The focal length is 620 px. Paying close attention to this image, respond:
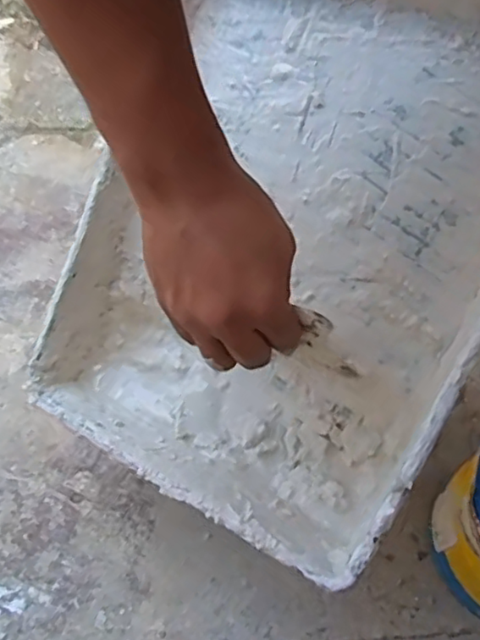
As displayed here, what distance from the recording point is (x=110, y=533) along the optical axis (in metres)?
0.552

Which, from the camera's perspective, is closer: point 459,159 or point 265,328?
point 265,328

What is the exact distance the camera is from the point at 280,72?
1.394 ft

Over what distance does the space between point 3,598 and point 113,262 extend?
0.306m

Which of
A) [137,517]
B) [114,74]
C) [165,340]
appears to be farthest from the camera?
[137,517]

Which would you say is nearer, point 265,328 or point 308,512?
point 265,328

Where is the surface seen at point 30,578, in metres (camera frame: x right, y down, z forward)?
(-0.182, 0.225, 0.537)

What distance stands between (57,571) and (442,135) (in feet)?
1.523

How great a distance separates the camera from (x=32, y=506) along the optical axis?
1.850ft

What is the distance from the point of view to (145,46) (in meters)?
0.267

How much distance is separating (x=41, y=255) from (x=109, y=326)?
21.8 cm

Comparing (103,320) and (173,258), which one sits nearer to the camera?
(173,258)

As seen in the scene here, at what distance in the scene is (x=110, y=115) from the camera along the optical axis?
27.5 centimetres

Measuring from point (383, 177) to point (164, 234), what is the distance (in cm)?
16.7

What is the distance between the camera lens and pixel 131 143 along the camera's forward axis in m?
0.279

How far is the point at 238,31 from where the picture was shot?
1.425ft

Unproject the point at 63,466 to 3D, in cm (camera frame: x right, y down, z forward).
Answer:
(-16.5, 13.7, 57.9)

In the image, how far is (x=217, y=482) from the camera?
40.4cm

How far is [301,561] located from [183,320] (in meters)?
0.160

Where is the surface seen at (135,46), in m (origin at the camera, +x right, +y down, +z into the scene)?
(-0.044, -0.114, 0.265)

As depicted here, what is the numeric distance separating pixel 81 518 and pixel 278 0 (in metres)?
0.449

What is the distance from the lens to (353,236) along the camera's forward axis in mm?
399

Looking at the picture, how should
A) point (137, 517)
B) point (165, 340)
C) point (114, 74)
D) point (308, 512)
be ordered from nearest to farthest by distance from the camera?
point (114, 74), point (308, 512), point (165, 340), point (137, 517)
